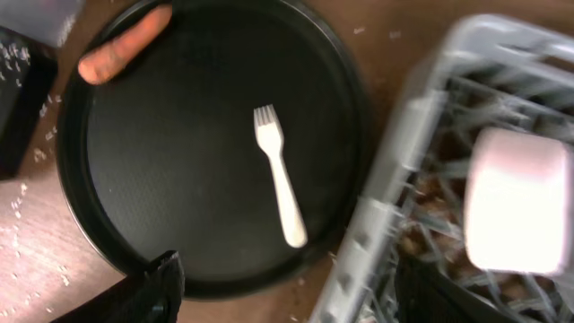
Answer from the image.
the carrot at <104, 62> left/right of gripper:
left
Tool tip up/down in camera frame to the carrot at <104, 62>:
up
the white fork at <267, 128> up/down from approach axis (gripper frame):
down 2.9 cm
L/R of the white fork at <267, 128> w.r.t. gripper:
left
